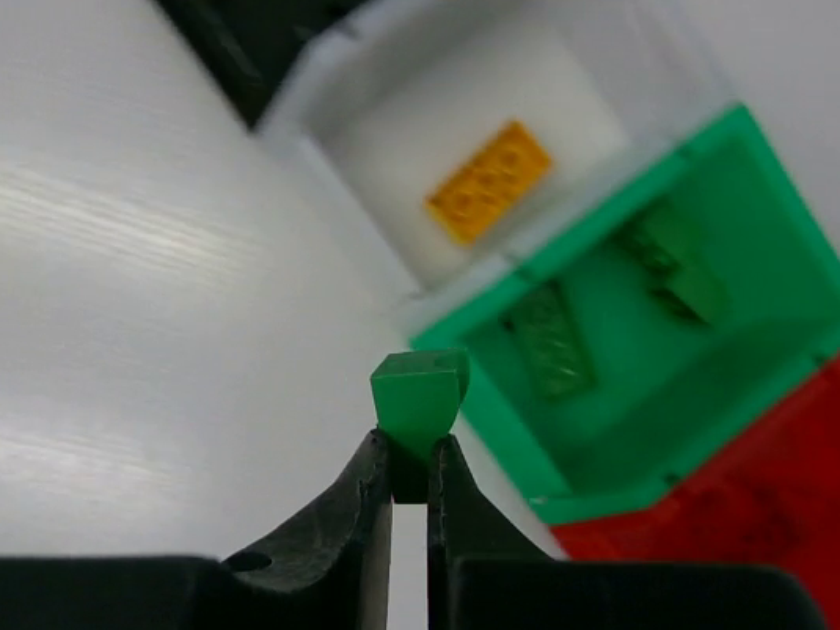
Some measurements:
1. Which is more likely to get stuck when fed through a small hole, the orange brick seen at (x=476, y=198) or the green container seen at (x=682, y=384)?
The green container
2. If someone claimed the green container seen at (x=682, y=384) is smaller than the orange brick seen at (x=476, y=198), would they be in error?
Yes
